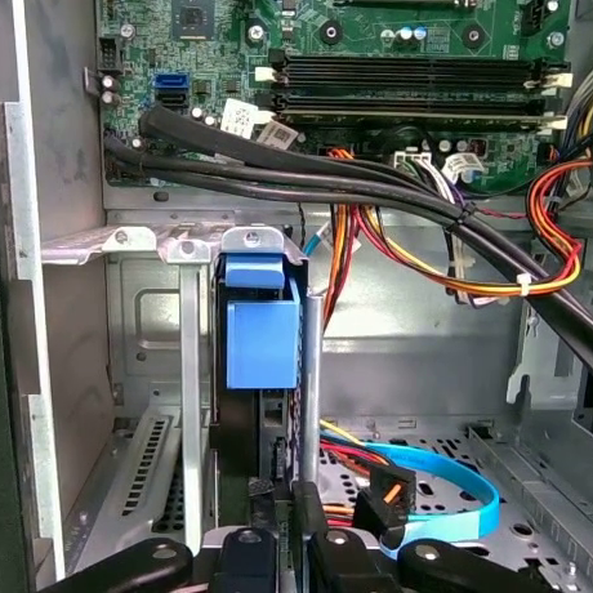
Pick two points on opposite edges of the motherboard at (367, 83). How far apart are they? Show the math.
Real size ≈ 23.5 cm
Opposite edges: (102, 83), (569, 83)
Size in the image = 569 - 102 = 467 px
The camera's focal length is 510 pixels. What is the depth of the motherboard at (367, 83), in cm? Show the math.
Distance from the camera = focal length × real size / size in the image = 510 × 23.5 / 467 = 25.7 cm
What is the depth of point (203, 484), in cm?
16.2
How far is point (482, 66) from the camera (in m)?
0.26
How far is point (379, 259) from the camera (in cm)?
30.5
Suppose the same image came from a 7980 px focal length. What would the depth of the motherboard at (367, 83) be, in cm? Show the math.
Distance from the camera = focal length × real size / size in the image = 7980 × 23.5 / 467 = 401.6 cm
